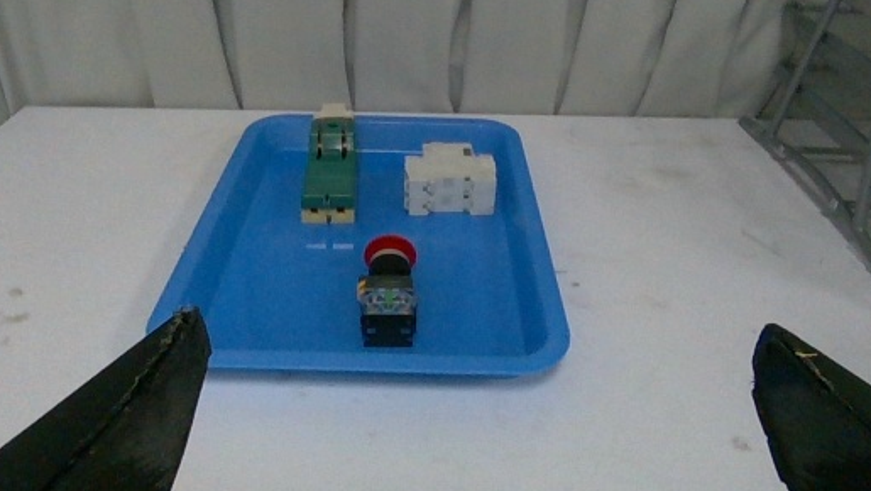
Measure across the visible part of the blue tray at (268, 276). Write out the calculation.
Real span ≈ 26.7 cm
Opposite edges: (190, 239), (547, 249)
Span in the image = √((547 - 190)² + (249 - 239)²) = 357 px
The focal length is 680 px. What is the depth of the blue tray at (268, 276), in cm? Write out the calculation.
Depth = focal length · real span / span in the image = 680 · 26.7 / 357 = 50.9 cm
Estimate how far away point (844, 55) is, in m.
0.607
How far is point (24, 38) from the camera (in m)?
0.693
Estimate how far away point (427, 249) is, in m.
0.553
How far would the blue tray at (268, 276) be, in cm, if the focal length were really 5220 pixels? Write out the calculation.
Depth = focal length · real span / span in the image = 5220 · 26.7 / 357 = 390.4 cm
